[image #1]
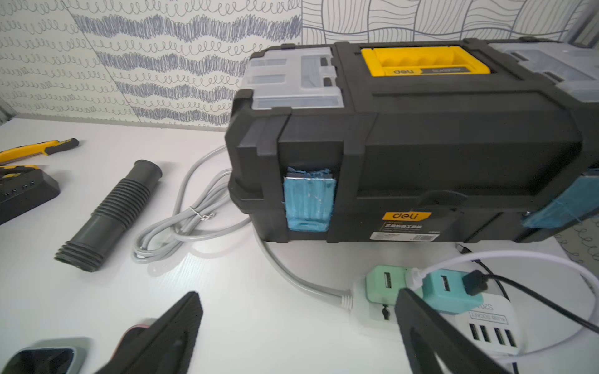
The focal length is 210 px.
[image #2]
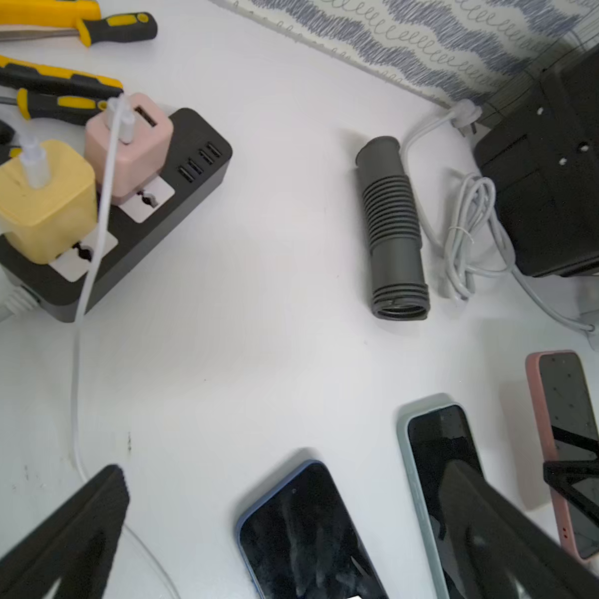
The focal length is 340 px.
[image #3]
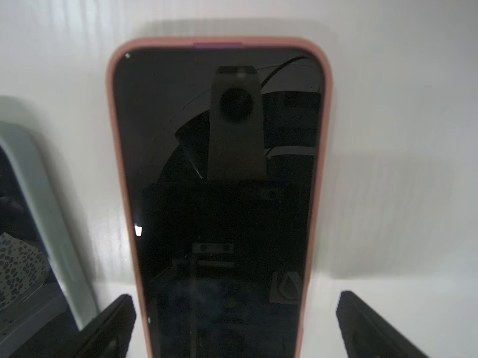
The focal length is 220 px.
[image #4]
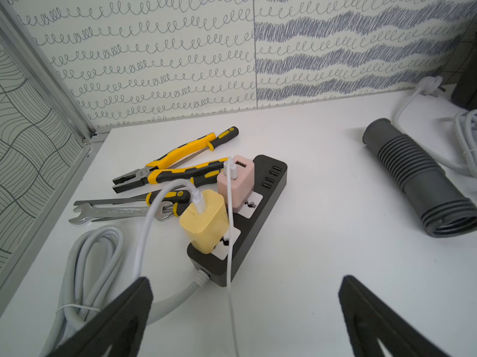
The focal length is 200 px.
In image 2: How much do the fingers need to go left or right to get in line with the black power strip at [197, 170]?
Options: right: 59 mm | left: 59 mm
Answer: left: 59 mm
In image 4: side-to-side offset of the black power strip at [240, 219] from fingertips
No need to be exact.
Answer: Left: 6 mm.
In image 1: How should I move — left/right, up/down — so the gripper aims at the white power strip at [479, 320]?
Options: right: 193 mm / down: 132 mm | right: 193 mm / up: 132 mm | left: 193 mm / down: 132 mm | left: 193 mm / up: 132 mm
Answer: right: 193 mm / down: 132 mm
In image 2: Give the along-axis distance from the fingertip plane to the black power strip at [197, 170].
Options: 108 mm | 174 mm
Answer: 174 mm
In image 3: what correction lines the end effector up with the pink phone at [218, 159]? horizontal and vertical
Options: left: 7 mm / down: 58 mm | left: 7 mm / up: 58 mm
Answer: left: 7 mm / up: 58 mm
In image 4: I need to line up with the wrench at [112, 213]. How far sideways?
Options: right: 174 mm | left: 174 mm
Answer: left: 174 mm
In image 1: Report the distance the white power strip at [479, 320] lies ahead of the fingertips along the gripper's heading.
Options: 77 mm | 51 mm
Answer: 77 mm
